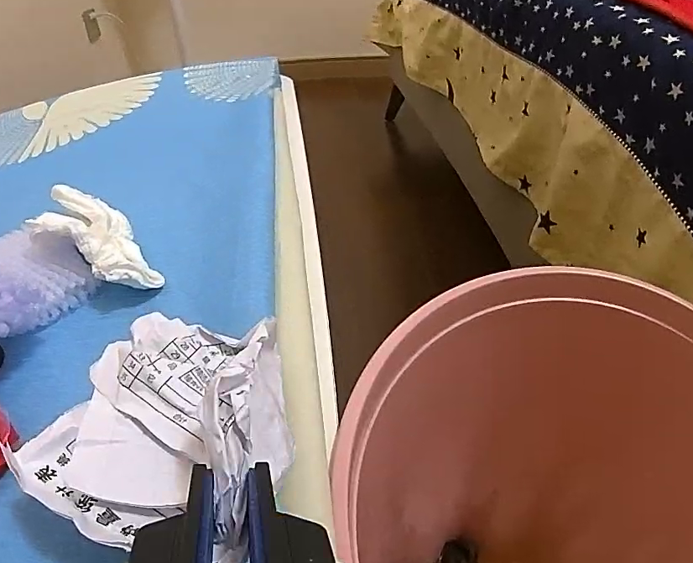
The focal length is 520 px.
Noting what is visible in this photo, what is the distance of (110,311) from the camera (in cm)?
22.7

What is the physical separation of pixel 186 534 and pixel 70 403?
5.15 inches

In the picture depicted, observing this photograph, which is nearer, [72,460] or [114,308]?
[72,460]

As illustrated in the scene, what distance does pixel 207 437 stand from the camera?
0.427 ft

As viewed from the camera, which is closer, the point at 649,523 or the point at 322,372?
the point at 322,372

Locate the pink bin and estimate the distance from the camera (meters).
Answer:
[649,478], 0.267 meters

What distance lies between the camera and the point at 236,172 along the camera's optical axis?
1.032ft

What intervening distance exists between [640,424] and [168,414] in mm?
267

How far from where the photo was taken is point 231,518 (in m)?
0.110

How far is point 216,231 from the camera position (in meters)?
0.265

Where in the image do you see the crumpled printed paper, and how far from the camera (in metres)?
(179, 419), 0.143 metres

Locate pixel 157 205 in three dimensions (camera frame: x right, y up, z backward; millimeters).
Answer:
(-115, 49, -303)

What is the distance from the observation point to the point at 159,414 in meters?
0.144

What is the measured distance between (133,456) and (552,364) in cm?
22.6

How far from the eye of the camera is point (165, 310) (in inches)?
8.85

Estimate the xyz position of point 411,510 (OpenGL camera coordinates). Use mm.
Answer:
(46, -139, -299)

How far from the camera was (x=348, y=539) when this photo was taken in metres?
0.144

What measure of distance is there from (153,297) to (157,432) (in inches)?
4.24

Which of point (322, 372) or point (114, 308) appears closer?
point (322, 372)
